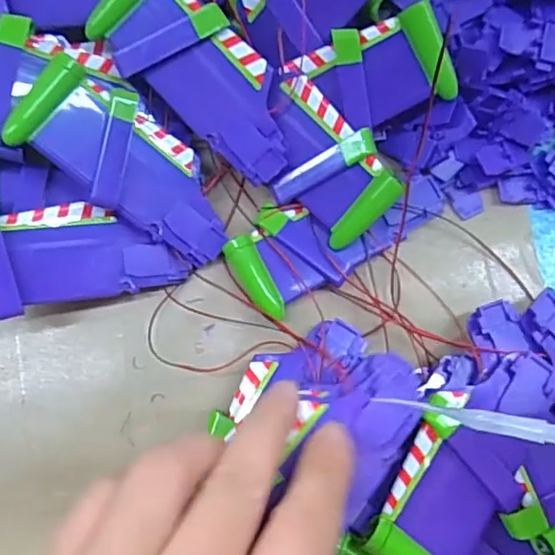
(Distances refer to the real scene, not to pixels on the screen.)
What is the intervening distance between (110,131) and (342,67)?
93mm

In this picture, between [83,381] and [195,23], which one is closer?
[195,23]

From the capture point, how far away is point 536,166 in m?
0.25

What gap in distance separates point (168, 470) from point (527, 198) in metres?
0.19

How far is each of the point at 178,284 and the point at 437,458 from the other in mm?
122

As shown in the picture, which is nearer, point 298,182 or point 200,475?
point 200,475

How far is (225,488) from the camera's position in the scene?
6.18 inches

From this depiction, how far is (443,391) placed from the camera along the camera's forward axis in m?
0.21

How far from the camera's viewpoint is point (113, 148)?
8.54 inches

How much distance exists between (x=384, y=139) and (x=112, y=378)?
154 mm

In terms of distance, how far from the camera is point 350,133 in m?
0.23

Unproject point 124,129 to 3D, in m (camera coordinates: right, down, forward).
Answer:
(-0.058, -0.056, 0.219)

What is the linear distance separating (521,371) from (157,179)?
0.16m

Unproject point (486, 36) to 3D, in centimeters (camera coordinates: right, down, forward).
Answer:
(8.3, -9.5, 22.9)

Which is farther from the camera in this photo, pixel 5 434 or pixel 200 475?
pixel 5 434

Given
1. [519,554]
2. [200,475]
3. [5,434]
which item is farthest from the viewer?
[5,434]

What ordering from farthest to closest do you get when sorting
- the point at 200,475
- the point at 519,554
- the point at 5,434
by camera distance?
the point at 5,434
the point at 519,554
the point at 200,475

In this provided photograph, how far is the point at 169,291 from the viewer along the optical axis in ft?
0.80

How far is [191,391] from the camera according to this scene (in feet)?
0.79

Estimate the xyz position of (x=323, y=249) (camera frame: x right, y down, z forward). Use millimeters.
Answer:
(19, -12, 238)

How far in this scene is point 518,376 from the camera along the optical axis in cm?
21.5

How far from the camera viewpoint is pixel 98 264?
0.23 meters

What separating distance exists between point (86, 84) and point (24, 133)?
29 millimetres
